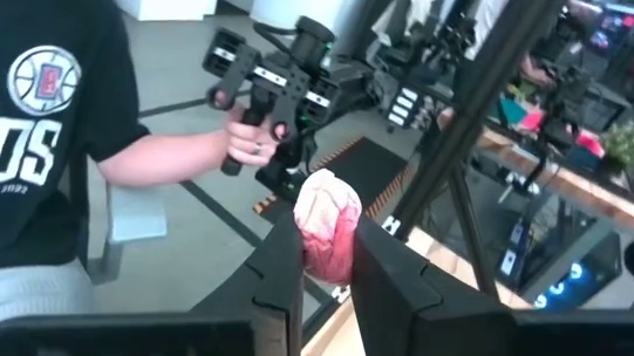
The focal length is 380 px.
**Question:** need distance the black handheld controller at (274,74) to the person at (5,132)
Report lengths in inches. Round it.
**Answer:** 15 inches.

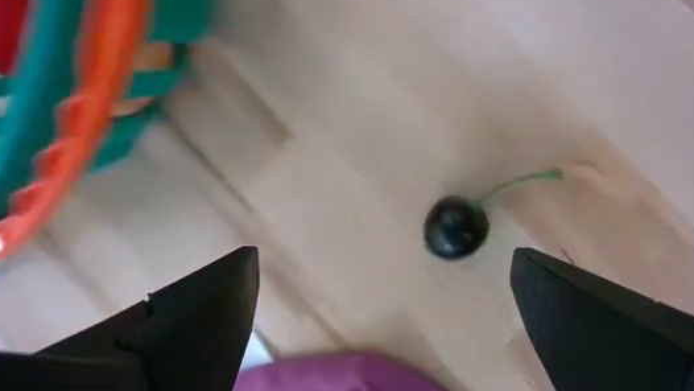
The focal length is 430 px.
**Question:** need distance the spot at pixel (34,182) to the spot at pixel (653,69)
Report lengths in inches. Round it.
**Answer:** 9 inches.

